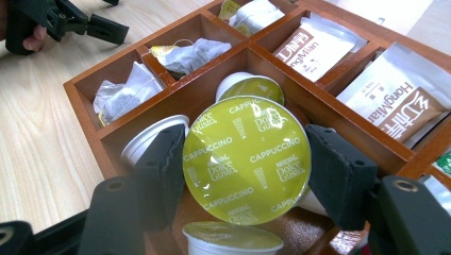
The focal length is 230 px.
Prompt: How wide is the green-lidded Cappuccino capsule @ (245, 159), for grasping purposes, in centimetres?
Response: Approx. 4.8 centimetres

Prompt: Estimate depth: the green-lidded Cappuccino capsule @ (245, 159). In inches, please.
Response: Approx. 3.4 inches

